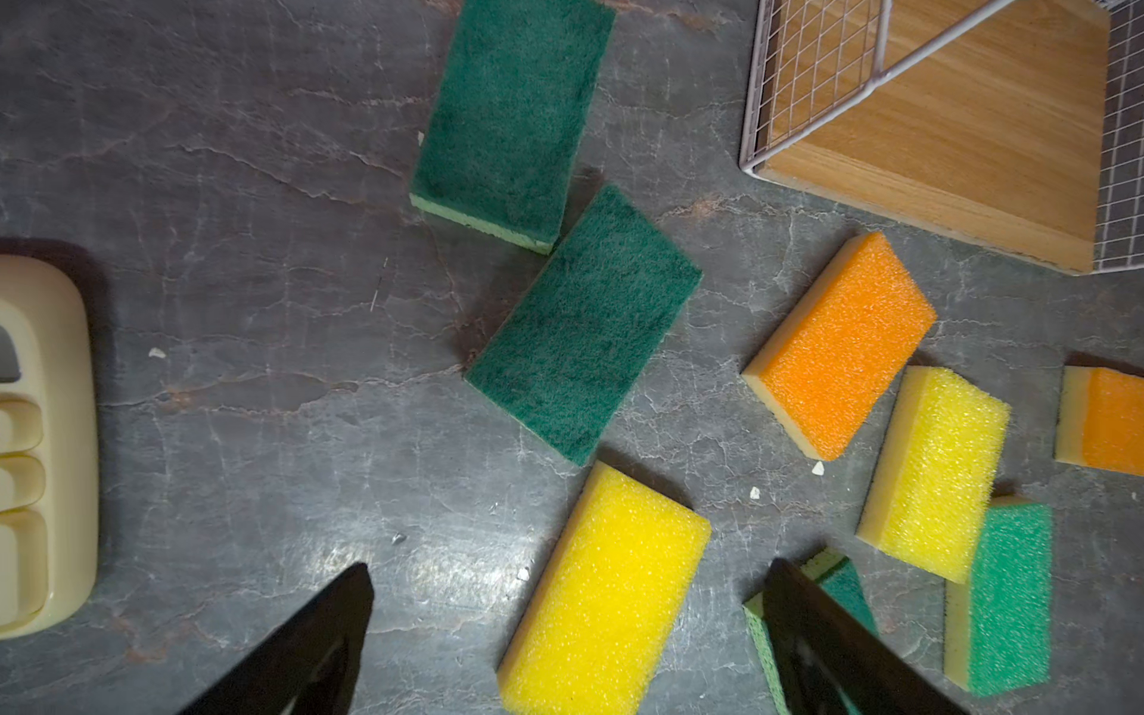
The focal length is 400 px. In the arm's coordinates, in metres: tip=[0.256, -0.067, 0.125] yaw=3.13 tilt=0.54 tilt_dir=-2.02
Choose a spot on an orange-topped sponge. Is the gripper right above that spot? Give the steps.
Orange-topped sponge: at (820, 373)
Going straight down, the gripper lands at: (507, 464)
Offset right in the image ≈ 0.176 m
Offset up in the image ≈ 0.042 m
Image right, in the arm's axes = (cos(yaw), sin(yaw)) = (cos(3.13), sin(3.13)) = (-1.000, 0.012)
Image up, in the arm's axes = (-sin(yaw), cos(yaw)) = (-0.012, -1.000)
Move = offset right × image right + offset up × image up = 0.176 × (-1.000, 0.012) + 0.042 × (-0.012, -1.000) = (-0.177, -0.040) m
Goal = tip + move = (0.256, -0.067) + (-0.177, -0.040) = (0.079, -0.107) m
Length of the move = √((-0.177)² + (-0.040)²) = 0.181 m
Lined up (within 0.02 m)? 0.181 ≥ 0.02, so no
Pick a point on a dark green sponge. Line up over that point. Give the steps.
Dark green sponge: at (998, 606)
Going straight down, the gripper lands at: (507, 464)
Offset right in the image ≈ 0.324 m
Offset up in the image ≈ -0.105 m
Image right, in the arm's axes = (cos(yaw), sin(yaw)) = (cos(3.13), sin(3.13)) = (-1.000, 0.012)
Image up, in the arm's axes = (-sin(yaw), cos(yaw)) = (-0.012, -1.000)
Move = offset right × image right + offset up × image up = 0.324 × (-1.000, 0.012) + (-0.105) × (-0.012, -1.000) = (-0.323, 0.109) m
Goal = tip + move = (0.256, -0.067) + (-0.323, 0.109) = (-0.067, 0.042) m
Length of the move = √((-0.323)² + 0.109²) = 0.341 m
Lined up before the move (within 0.02 m)? 0.341 ≥ 0.02, so no
